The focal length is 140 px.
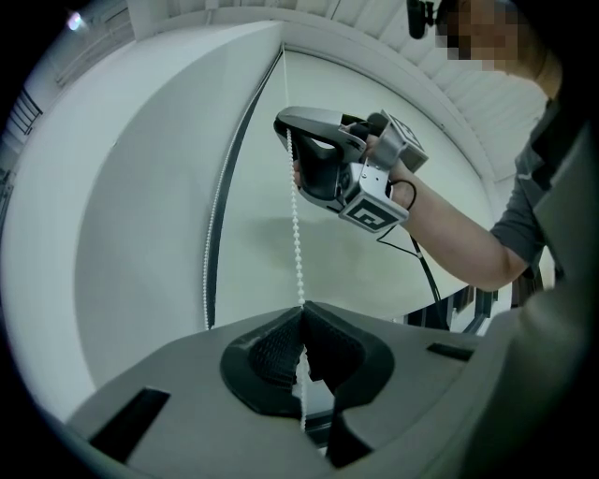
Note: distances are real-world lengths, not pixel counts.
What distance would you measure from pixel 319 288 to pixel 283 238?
0.115 metres

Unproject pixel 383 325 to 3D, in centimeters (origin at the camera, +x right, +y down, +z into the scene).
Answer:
(4.6, 4.8, 6.4)

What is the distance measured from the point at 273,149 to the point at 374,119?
236mm

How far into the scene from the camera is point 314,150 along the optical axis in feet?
0.519

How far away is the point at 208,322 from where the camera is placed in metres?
0.194

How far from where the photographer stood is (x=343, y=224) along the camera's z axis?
28.9 cm

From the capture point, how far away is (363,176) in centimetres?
11.5

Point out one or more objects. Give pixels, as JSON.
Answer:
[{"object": "bead chain", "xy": [296, 235]}]

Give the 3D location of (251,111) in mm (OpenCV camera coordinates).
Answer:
(-140, -362, 313)

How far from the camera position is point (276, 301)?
22.9 cm

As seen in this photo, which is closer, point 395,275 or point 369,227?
point 369,227

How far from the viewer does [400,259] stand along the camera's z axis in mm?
305

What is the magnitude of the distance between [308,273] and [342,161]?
0.189m

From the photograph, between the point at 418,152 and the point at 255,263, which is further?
the point at 255,263

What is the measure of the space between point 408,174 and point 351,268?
19.9 centimetres

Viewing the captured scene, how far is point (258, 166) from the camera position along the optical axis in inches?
10.90

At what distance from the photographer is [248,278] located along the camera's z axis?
227mm

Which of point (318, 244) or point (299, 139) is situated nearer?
point (299, 139)
